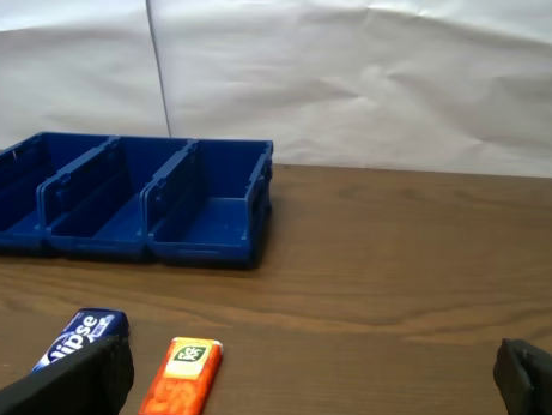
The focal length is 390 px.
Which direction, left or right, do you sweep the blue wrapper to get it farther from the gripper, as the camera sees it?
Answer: Left
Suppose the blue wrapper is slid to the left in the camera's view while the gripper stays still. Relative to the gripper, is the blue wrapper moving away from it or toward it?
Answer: Away from it
